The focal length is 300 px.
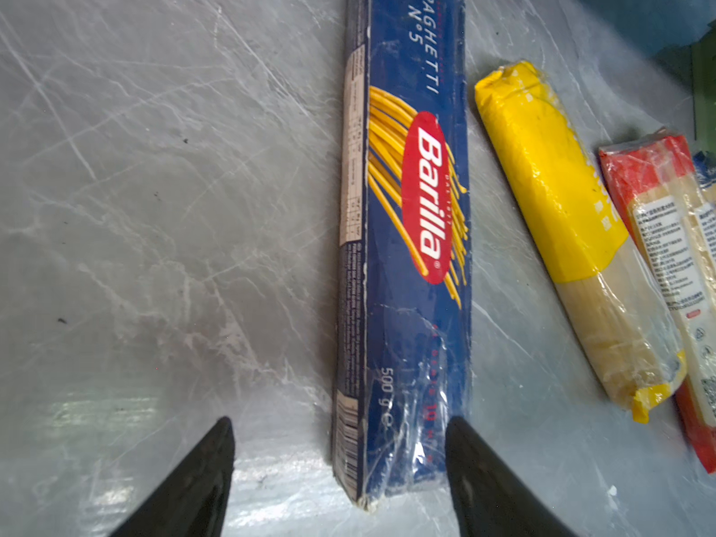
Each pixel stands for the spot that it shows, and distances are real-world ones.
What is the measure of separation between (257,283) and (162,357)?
0.052m

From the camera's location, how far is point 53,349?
116mm

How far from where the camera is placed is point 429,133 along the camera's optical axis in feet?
0.514

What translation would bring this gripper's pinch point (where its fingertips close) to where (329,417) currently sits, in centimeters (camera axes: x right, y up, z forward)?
(-1.0, -2.6, 6.9)

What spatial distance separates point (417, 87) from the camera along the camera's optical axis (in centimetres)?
15.8

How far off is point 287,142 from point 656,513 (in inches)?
16.20

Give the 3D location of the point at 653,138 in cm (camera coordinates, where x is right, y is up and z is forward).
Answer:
(26.8, 11.1, 28.8)

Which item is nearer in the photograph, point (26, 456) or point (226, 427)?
point (226, 427)

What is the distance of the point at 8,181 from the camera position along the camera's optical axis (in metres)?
0.114

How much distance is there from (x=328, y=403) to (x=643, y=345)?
23.8cm

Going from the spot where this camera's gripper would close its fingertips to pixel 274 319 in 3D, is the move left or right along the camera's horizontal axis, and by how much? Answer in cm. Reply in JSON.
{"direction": "left", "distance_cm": 3.8}

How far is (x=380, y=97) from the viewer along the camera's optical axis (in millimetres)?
152

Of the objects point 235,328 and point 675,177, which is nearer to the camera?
point 235,328

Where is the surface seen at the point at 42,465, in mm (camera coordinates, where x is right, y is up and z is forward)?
(-124, -73, 112)

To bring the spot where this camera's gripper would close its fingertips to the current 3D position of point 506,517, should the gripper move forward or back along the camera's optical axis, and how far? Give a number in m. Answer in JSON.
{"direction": "back", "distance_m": 0.028}

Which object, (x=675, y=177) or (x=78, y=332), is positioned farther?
(x=675, y=177)

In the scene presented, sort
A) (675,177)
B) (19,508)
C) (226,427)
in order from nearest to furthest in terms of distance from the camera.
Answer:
1. (226,427)
2. (19,508)
3. (675,177)

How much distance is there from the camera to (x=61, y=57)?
124mm

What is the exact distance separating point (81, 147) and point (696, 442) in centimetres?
51.3

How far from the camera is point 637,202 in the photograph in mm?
277

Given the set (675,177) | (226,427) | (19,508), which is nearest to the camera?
(226,427)

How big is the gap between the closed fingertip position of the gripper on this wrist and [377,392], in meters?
0.044

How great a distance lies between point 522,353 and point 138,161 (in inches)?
10.33

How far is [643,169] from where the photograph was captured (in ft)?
0.902

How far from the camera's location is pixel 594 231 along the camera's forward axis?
0.736 ft

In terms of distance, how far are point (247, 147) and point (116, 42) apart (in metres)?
0.071

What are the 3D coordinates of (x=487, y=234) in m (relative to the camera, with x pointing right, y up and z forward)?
(0.093, 0.023, 0.223)
